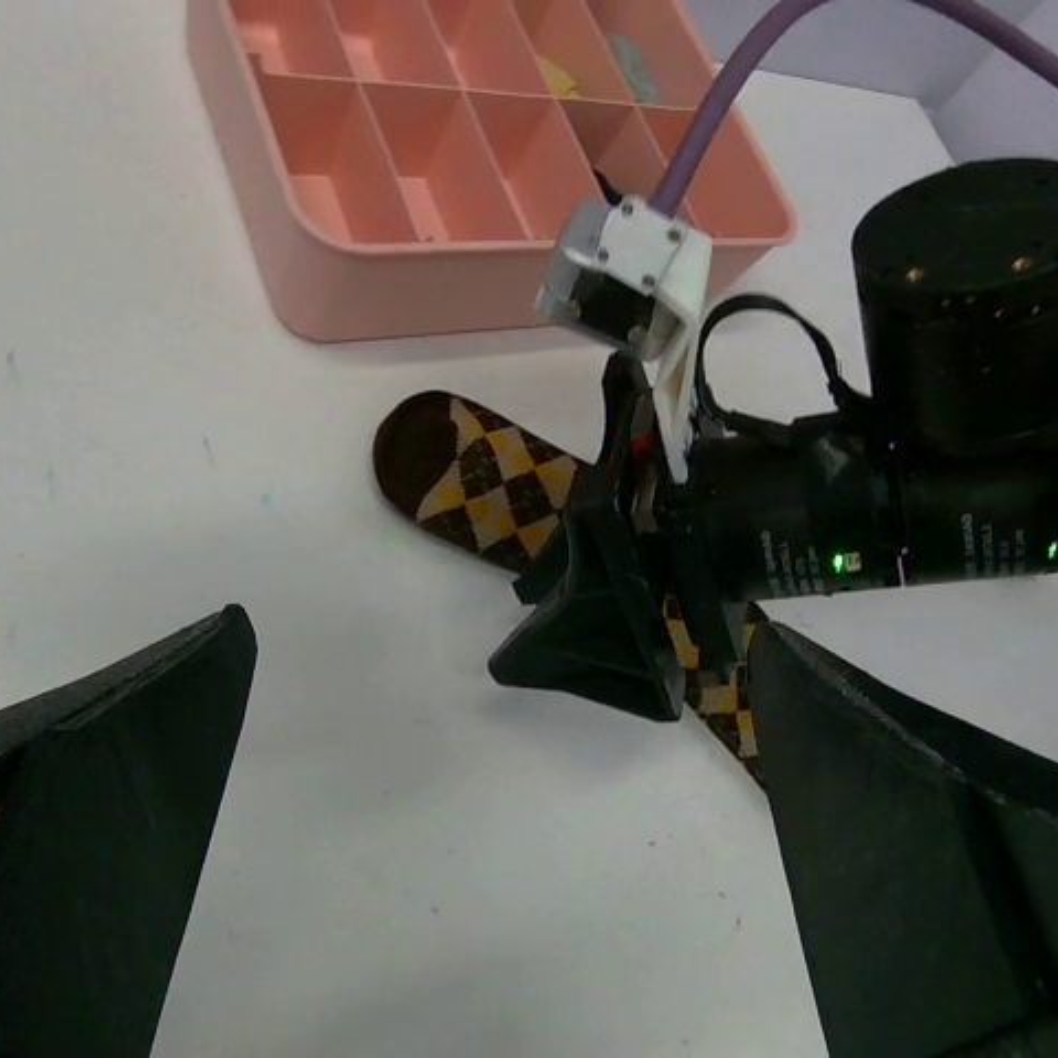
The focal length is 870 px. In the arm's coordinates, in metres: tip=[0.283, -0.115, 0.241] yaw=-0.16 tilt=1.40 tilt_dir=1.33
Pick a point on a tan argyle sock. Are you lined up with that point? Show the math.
Tan argyle sock: at (474, 479)
Where the gripper would land if lowered straight down: (274, 835)
Error right in the image ~ 0.065 m
Error up in the image ~ 0.168 m
Image right, in the arm's axes = (cos(yaw), sin(yaw)) = (cos(-0.16), sin(-0.16)) = (0.987, -0.159)
Image up, in the arm's axes = (-sin(yaw), cos(yaw)) = (0.159, 0.987)
Move = error right * image right + error up * image up = 0.065 * (0.987, -0.159) + 0.168 * (0.159, 0.987) = (0.091, 0.155) m
New position = tip + move = (0.283, -0.115) + (0.091, 0.155) = (0.374, 0.040) m
Length of the move = sqrt(0.091**2 + 0.155**2) = 0.180 m
Lined up (within 0.02 m)? 0.180 >= 0.02, so no
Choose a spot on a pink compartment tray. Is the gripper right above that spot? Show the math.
Pink compartment tray: at (463, 188)
Where the gripper would land if lowered straight down: (274, 835)
Error right in the image ~ 0.040 m
Error up in the image ~ 0.334 m
Image right, in the arm's axes = (cos(yaw), sin(yaw)) = (cos(-0.16), sin(-0.16)) = (0.987, -0.159)
Image up, in the arm's axes = (-sin(yaw), cos(yaw)) = (0.159, 0.987)
Move = error right * image right + error up * image up = 0.040 * (0.987, -0.159) + 0.334 * (0.159, 0.987) = (0.093, 0.323) m
New position = tip + move = (0.283, -0.115) + (0.093, 0.323) = (0.376, 0.208) m
Length of the move = sqrt(0.093**2 + 0.323**2) = 0.336 m
Lined up (within 0.02 m)? 0.336 >= 0.02, so no
